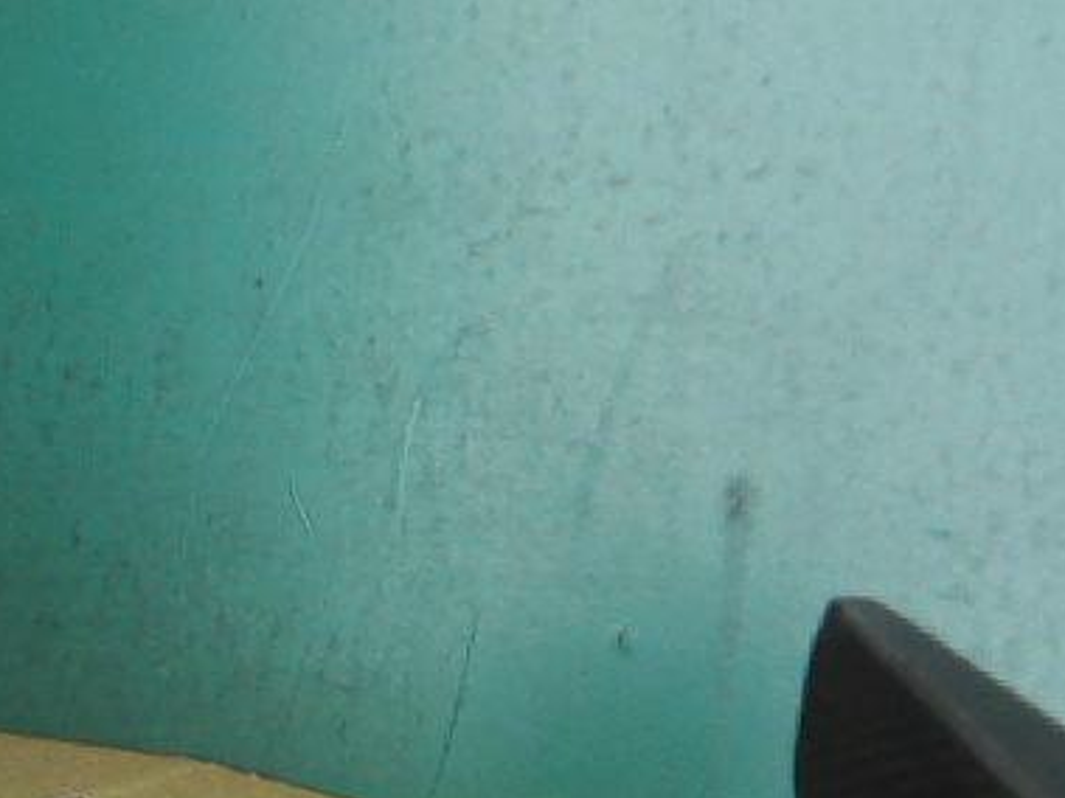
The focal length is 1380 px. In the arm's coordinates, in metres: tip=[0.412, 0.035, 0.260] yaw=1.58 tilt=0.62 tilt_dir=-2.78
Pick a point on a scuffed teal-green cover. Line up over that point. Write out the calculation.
Scuffed teal-green cover: at (574, 147)
Going straight down, the gripper lands at: (543, 672)
Gap right in the picture ≈ 0.008 m
Gap up in the picture ≈ 0.117 m
Picture right, in the arm's axes = (cos(yaw), sin(yaw)) = (cos(1.58), sin(1.58)) = (-0.009, 1.000)
Picture up, in the arm's axes = (-sin(yaw), cos(yaw)) = (-1.000, -0.009)
Move = gap right × picture right + gap up × picture up = 0.008 × (-0.009, 1.000) + 0.117 × (-1.000, -0.009) = (-0.117, 0.007) m
Goal = tip + move = (0.412, 0.035) + (-0.117, 0.007) = (0.295, 0.042) m
Length of the move = √((-0.117)² + 0.007²) = 0.117 m
Lined up already (within 0.02 m)? 0.117 ≥ 0.02, so no
